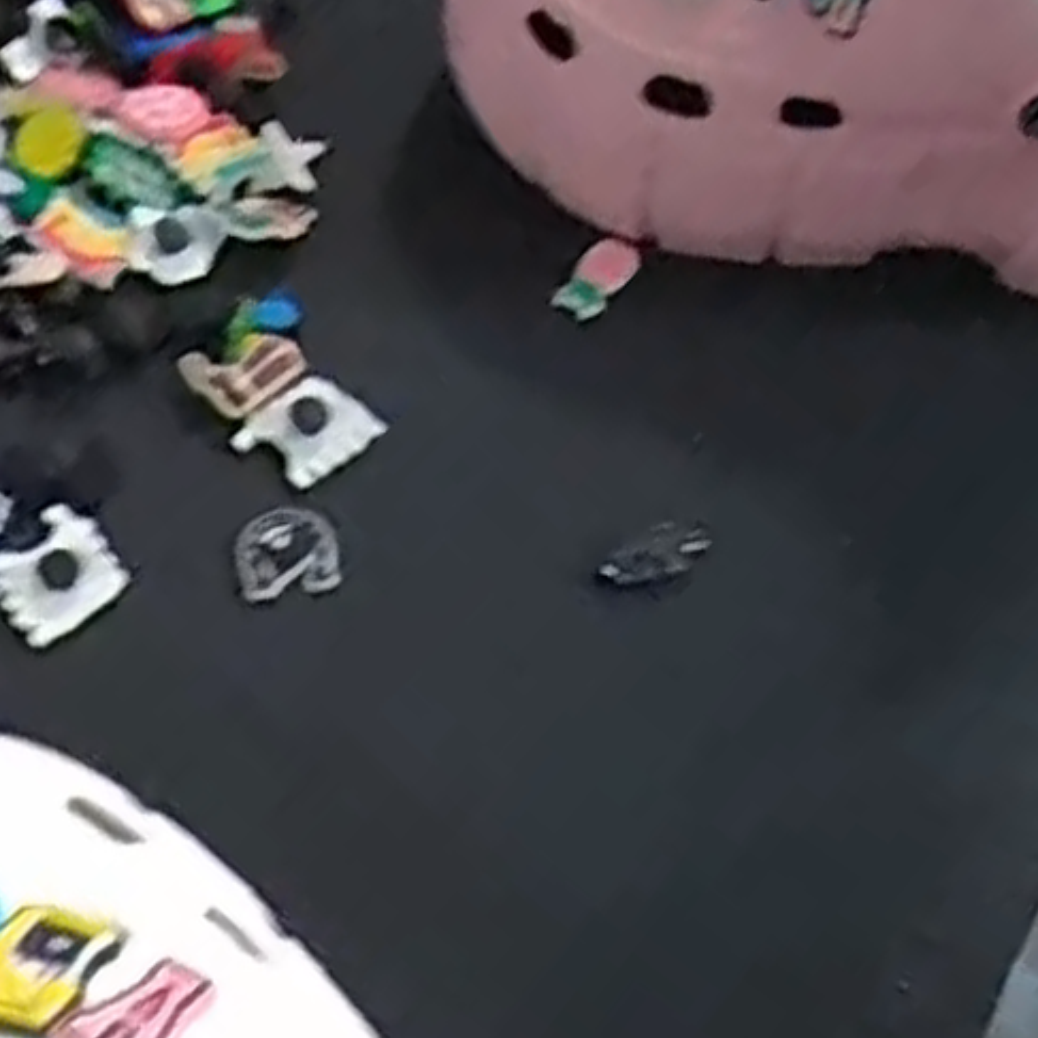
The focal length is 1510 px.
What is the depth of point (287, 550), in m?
0.397
